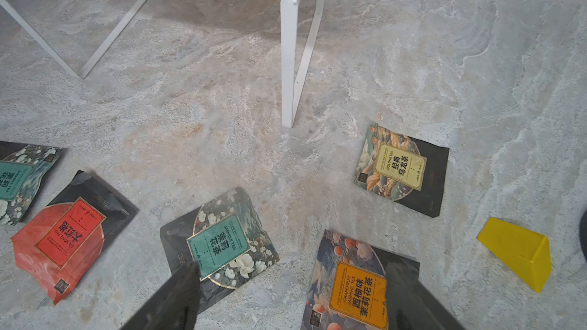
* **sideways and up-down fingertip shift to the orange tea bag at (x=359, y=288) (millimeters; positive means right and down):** [59, 126]
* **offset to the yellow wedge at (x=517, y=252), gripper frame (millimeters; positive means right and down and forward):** [197, 98, 91]
